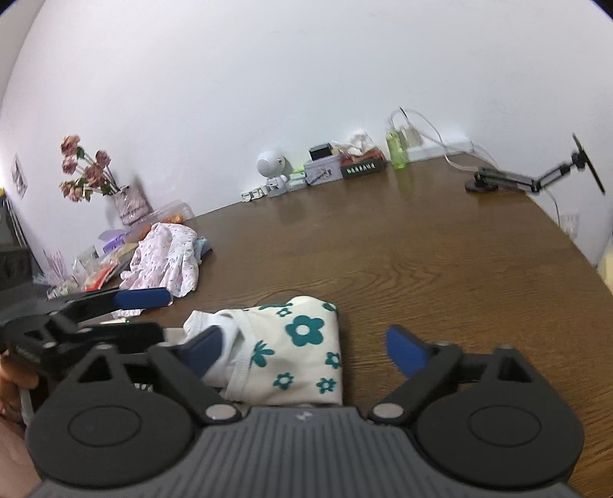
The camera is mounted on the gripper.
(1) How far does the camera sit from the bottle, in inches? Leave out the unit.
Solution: 24.7
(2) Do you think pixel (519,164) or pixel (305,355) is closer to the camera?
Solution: pixel (305,355)
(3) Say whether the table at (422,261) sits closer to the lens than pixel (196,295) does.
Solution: yes
